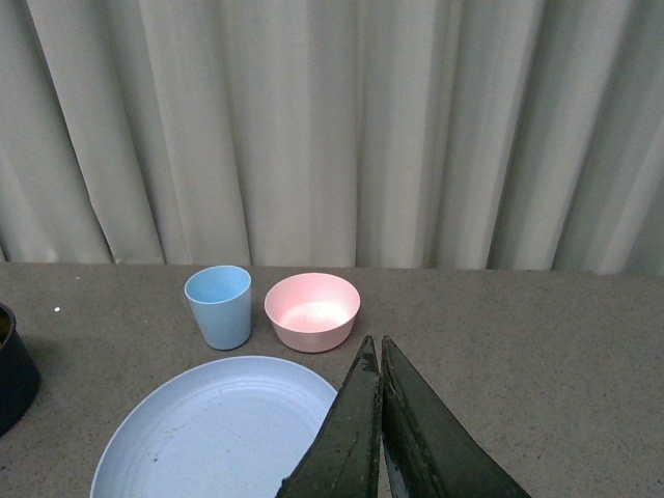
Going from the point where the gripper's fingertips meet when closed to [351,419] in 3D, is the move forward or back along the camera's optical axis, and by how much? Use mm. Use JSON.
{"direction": "back", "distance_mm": 29}

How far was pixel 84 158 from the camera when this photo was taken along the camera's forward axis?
55.6 centimetres

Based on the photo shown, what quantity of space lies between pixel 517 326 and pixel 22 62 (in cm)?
71.8

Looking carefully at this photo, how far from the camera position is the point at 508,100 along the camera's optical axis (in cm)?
53.3

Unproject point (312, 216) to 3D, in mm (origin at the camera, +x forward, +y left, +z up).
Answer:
(622, 30, 57)

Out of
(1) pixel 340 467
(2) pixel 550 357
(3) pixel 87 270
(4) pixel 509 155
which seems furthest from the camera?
(3) pixel 87 270

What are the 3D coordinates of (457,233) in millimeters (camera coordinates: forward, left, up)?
(664, -200, 32)

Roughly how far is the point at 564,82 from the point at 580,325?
1.045 ft

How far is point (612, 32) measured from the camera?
485 mm

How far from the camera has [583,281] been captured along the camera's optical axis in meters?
0.631

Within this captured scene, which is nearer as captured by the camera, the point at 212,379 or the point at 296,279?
the point at 212,379

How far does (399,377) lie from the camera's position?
0.084 meters

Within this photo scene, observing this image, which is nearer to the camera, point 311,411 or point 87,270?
point 311,411

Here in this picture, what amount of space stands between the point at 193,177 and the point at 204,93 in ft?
0.386

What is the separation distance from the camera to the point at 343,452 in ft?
0.212

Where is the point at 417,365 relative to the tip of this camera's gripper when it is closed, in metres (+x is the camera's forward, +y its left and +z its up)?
(0.382, -0.092, -0.108)

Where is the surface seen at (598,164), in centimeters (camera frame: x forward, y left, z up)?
(59.9, -38.8, 13.1)

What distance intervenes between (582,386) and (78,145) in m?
0.689

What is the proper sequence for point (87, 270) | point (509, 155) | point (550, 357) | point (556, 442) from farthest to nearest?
point (87, 270) → point (509, 155) → point (550, 357) → point (556, 442)

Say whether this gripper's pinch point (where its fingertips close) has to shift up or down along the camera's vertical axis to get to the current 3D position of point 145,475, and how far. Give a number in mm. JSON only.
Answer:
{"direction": "down", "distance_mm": 174}

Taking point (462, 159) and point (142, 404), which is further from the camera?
point (462, 159)

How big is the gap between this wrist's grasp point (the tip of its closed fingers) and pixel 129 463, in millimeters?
367

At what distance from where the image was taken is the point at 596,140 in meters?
0.579

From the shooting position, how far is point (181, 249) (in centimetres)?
67.1

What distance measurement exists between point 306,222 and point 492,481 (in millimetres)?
581

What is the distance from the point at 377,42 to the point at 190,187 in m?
0.320

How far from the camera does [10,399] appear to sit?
40.9 cm
